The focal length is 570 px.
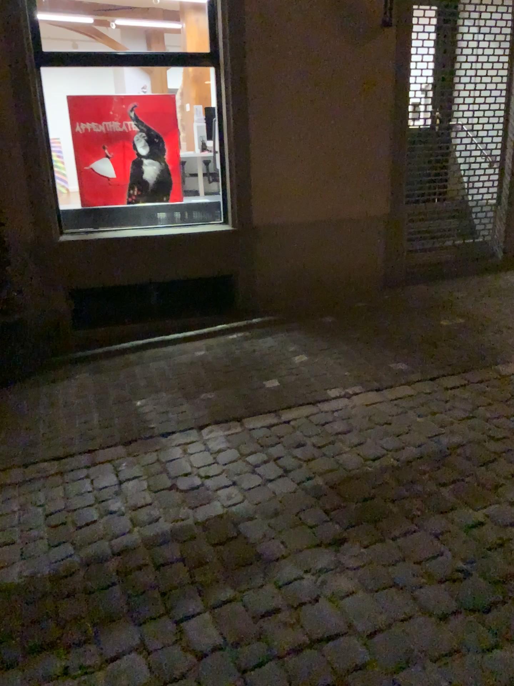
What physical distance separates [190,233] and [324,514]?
3188 mm

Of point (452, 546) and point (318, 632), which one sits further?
point (452, 546)

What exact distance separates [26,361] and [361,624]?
10.8 feet

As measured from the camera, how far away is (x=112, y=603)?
6.65 feet

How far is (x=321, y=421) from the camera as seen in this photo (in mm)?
3303

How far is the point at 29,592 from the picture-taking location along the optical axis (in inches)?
84.0

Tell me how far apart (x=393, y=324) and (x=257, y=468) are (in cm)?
224

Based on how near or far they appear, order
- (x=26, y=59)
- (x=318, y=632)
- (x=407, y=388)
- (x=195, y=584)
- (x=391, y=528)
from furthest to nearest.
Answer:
(x=26, y=59), (x=407, y=388), (x=391, y=528), (x=195, y=584), (x=318, y=632)

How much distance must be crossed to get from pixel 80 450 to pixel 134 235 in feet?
7.15

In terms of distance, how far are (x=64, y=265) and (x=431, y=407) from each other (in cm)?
310

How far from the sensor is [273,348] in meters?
4.42

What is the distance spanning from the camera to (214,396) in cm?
373

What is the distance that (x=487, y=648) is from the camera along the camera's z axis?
169cm

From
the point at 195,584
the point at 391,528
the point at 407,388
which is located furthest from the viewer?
the point at 407,388

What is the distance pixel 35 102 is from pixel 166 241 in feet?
4.75

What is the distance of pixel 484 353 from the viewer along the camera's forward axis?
402cm

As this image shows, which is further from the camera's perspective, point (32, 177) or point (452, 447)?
point (32, 177)

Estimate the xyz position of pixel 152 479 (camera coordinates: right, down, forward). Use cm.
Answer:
(-51, 72, 284)

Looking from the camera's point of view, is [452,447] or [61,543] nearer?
[61,543]

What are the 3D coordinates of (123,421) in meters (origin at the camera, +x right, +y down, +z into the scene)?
(-0.82, 0.53, 3.53)

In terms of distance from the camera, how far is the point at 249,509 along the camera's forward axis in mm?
2498

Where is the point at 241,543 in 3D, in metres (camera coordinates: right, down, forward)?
(-0.06, 0.83, 2.26)

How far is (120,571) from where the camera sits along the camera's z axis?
219 cm
